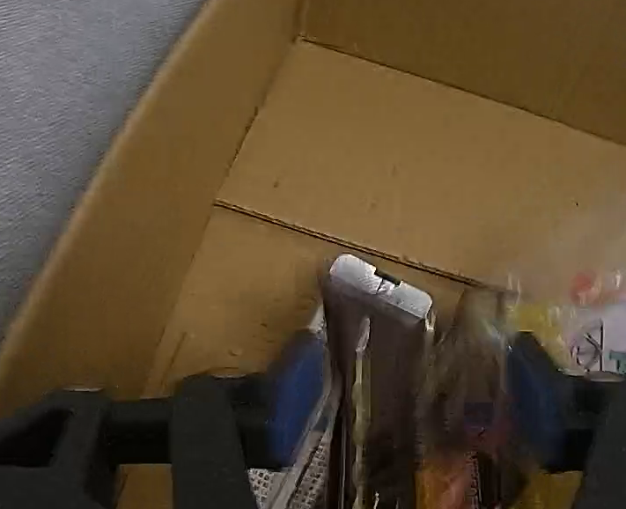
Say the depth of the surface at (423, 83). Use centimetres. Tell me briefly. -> The depth of the surface at (423, 83) is 36.4 cm.
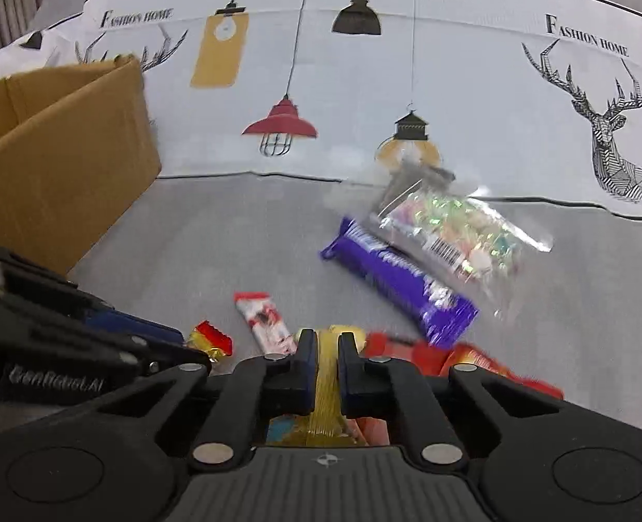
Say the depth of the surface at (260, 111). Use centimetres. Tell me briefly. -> The depth of the surface at (260, 111) is 40.7 cm.
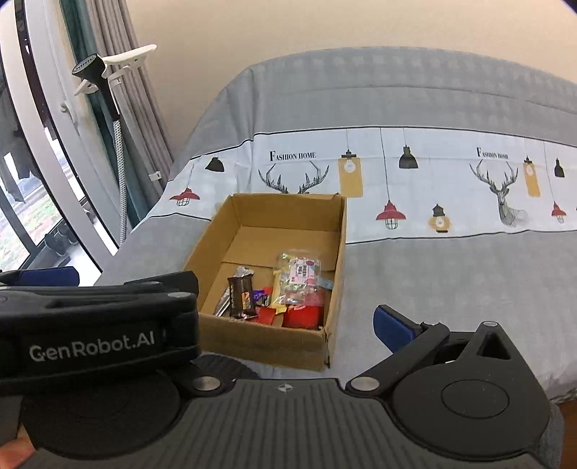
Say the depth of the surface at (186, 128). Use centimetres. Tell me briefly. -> The depth of the surface at (186, 128) is 109.1 cm.
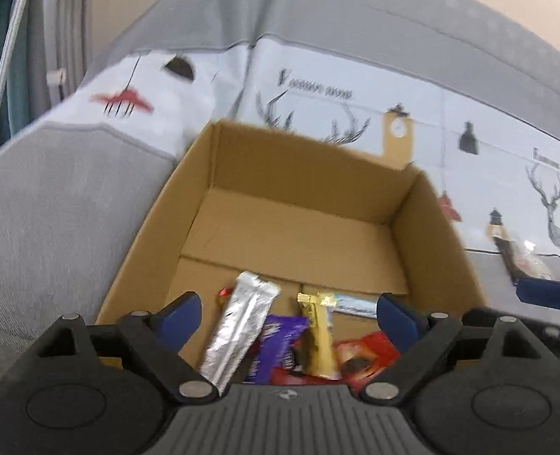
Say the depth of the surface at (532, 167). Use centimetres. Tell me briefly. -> The depth of the surface at (532, 167) is 57.3 cm.
